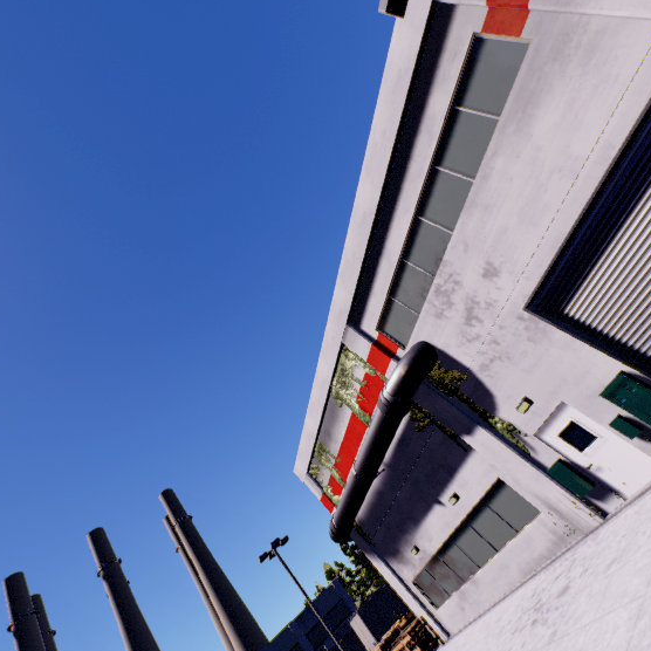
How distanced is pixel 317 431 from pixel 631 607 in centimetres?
1493

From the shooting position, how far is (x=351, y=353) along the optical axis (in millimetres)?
15968

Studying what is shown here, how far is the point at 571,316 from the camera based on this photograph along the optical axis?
9.93 m

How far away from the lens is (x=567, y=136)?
8.77 m

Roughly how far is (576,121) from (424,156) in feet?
12.4

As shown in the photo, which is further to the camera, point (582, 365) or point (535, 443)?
point (535, 443)

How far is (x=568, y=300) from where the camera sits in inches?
389

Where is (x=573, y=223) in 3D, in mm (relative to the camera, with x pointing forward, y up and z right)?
(9116, 2358, 5777)

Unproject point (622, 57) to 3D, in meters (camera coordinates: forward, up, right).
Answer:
(7.82, 5.19, 5.79)

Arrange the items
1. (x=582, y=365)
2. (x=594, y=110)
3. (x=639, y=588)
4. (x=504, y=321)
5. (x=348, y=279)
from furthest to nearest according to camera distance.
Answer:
(x=348, y=279), (x=504, y=321), (x=582, y=365), (x=594, y=110), (x=639, y=588)

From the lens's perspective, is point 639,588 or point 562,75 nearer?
point 639,588

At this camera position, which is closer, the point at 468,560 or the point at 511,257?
the point at 511,257

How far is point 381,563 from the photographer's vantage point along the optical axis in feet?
61.5

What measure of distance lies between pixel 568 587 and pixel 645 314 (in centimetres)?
636

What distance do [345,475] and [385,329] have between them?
9049 mm

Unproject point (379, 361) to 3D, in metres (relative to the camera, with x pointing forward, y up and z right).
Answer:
(14.72, -1.44, 2.15)

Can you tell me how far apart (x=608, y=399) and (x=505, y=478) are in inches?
175

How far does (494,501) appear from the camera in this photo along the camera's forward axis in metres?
13.0

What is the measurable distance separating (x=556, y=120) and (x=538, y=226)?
7.55 feet

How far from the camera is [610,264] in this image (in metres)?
9.07

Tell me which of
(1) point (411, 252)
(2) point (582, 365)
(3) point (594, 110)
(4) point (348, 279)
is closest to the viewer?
(3) point (594, 110)

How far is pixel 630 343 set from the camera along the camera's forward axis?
9.19 meters

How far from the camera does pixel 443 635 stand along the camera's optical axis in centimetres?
1668
